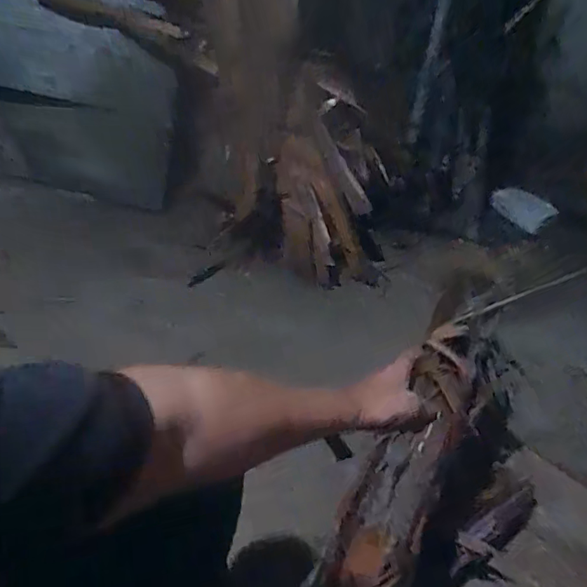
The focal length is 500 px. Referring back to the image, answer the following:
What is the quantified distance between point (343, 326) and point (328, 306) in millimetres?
82

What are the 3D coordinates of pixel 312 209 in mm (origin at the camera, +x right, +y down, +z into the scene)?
(51, -223, 1313)

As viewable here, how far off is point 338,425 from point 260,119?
93.7cm

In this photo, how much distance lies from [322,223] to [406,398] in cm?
86.8

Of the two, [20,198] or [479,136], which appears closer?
[20,198]

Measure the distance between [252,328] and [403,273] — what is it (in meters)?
0.45

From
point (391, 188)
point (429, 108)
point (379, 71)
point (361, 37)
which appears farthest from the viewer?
point (391, 188)

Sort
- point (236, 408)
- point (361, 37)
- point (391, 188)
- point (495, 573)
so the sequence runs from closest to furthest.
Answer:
1. point (236, 408)
2. point (495, 573)
3. point (361, 37)
4. point (391, 188)

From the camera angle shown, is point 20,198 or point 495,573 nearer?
point 495,573

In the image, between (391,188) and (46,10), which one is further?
(391,188)

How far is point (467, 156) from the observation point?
1678 millimetres

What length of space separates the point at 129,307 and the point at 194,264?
210mm

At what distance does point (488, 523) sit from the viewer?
0.77 metres

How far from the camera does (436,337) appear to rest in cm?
63.6

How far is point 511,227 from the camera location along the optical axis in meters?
1.72

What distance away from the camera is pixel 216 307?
1380 mm

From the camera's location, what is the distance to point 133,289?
4.437 feet

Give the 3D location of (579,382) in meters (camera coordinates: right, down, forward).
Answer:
(0.650, 0.201, 1.120)

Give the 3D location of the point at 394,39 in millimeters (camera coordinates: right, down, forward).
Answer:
(263, -664, 1285)

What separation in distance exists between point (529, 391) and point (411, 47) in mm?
943

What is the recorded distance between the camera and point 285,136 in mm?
1267

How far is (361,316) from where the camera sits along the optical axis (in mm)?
1420

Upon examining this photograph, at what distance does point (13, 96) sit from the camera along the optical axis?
145.3 cm
